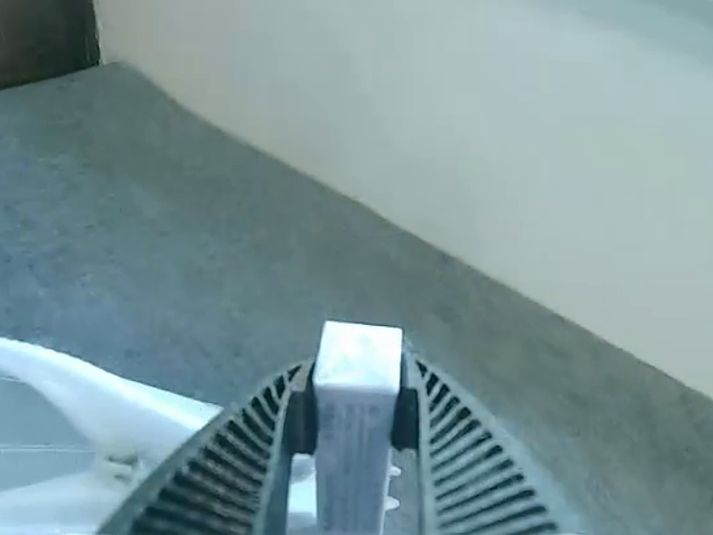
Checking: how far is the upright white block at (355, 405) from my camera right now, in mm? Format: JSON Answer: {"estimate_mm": 123}
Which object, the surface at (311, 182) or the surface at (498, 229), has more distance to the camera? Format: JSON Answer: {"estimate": "surface at (311, 182)"}
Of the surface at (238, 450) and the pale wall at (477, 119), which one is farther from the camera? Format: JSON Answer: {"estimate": "pale wall at (477, 119)"}
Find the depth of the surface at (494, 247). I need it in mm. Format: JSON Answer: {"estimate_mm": 477}
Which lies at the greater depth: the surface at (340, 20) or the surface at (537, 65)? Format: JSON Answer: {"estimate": "surface at (340, 20)"}
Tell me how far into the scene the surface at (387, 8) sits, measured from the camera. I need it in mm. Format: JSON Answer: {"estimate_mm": 437}
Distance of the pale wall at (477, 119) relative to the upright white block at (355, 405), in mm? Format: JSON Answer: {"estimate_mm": 352}
